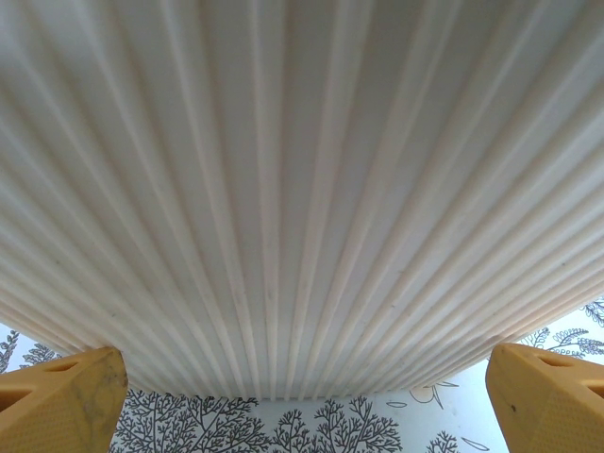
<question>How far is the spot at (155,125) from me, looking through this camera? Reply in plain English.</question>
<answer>Maybe 4.3 cm.</answer>
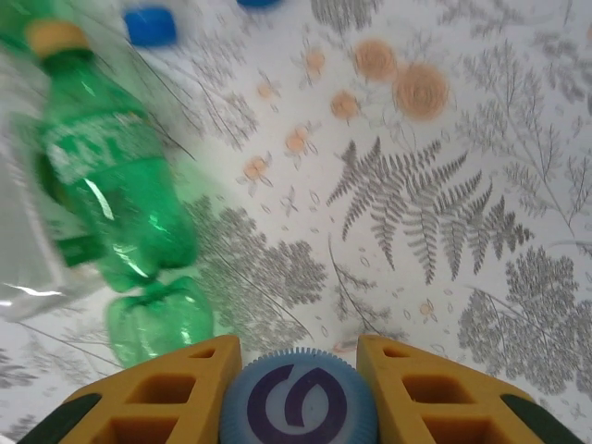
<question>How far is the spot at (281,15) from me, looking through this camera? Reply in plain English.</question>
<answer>Maybe 25.4 cm.</answer>
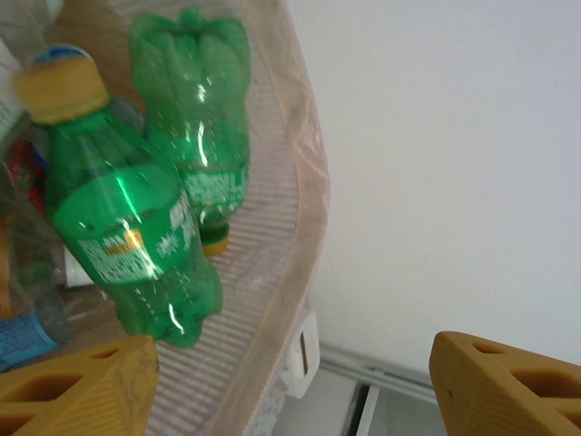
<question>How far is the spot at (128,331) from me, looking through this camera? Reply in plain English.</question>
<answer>Maybe 20.4 cm.</answer>
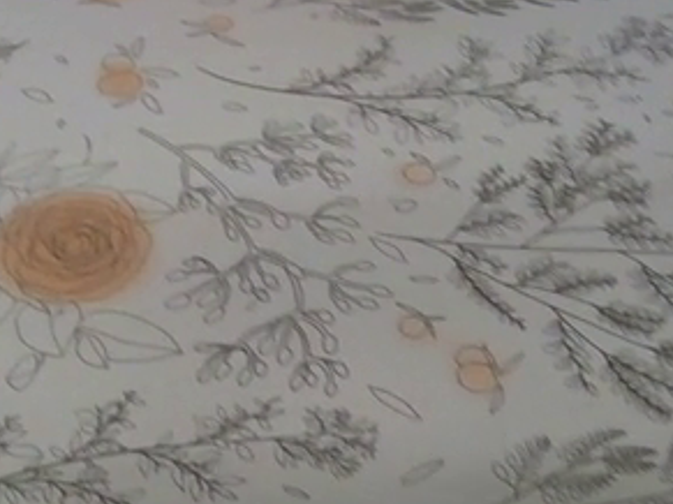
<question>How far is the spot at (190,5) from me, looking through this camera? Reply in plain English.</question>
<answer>Maybe 30.7 cm.</answer>
